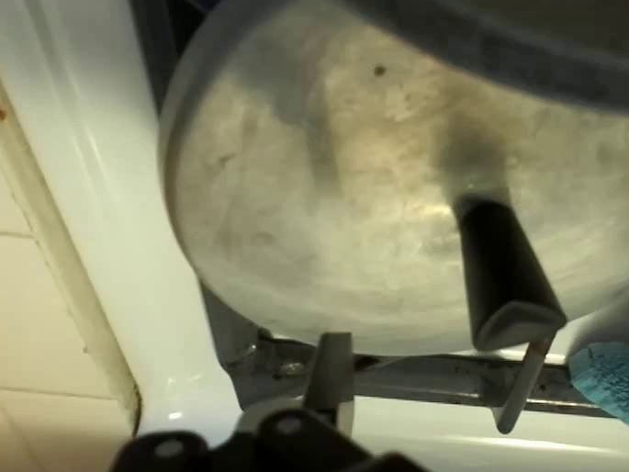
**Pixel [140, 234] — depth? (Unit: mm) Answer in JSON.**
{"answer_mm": 258}

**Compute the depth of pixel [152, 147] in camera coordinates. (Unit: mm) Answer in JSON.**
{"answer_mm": 226}

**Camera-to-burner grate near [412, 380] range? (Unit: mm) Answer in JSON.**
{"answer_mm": 308}

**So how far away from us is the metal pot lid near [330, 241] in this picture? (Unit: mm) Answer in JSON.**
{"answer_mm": 169}

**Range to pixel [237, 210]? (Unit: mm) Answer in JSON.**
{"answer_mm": 163}

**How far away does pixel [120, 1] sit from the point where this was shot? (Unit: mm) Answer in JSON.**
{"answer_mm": 187}

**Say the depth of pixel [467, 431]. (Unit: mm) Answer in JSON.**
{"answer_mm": 340}

